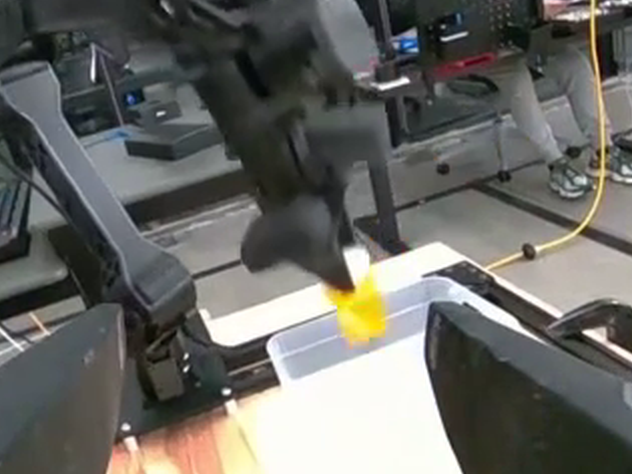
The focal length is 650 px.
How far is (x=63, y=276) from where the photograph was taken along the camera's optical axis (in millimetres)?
937

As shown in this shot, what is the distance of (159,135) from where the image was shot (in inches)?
44.13

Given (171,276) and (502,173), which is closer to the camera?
(171,276)

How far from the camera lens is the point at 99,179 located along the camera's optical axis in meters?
0.602

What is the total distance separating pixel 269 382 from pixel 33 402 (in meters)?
0.625

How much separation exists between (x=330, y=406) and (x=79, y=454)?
22.43 inches

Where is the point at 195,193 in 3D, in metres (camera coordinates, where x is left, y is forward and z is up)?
(0.187, 0.985, 0.067)

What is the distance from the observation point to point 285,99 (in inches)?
18.44

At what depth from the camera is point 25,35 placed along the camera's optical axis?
53.8cm

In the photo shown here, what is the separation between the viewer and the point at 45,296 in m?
0.932

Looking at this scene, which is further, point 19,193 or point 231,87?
point 19,193

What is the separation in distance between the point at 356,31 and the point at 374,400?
34.2 cm

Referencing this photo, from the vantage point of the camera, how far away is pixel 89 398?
82 mm

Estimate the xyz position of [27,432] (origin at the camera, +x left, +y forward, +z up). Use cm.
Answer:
(2.9, 6.3, -2.0)

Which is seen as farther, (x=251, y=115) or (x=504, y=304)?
(x=504, y=304)

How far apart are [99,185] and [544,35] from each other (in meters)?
2.108

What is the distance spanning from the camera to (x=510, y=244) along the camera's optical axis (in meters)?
2.733

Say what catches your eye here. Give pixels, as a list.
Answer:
- bottle (354, 312)
